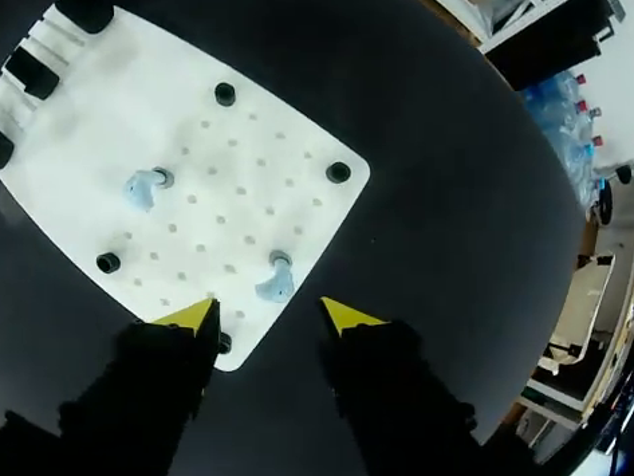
Input: how much deeper in the frame is the spot at (274, 47) than the white board at pixel (136, 101)
Use inches. Roughly is fine. Answer in a sentence.
Output: Along the depth axis, the spot at (274, 47) lies beyond the white board at pixel (136, 101) by 1 in.
Input: how much deeper in the frame is the spot at (430, 238) than the spot at (231, 157)
Use inches. Roughly is fine. Answer in a sentence.
Output: Along the depth axis, the spot at (430, 238) lies beyond the spot at (231, 157) by 2 in.
Input: Tell me the distance from the viewpoint to the spot at (296, 51). Use inches. Roughly is fine. Answer in a sentence.
Output: Along the camera's viewing axis, the spot at (296, 51) is 6 in out.
Input: How far is the spot at (231, 157) away from the white board at pixel (136, 101), in inches? Roughly is fine. Answer in a sentence.
Output: The 3D distance between the spot at (231, 157) and the white board at pixel (136, 101) comes to 3 in.
Input: distance camera the spot at (366, 145)
Use inches. Roughly is fine. Answer in a sentence.
Output: The distance between the camera and the spot at (366, 145) comes out to 7 in.
Input: what depth is the spot at (263, 32) at
Use inches. Roughly is fine. Answer in a sentence.
Output: The spot at (263, 32) is at a depth of 6 in.
Input: The spot at (327, 125) is how far from the camera, in inches? Roughly is fine. Answer in a sentence.
Output: The camera sees the spot at (327, 125) at a depth of 7 in.
Input: Can you estimate how far the spot at (327, 125) is from the spot at (296, 51), in inches? Roughly is fine. Answer in a sentence.
Output: Going straight from the spot at (296, 51) to the spot at (327, 125) covers 2 in.
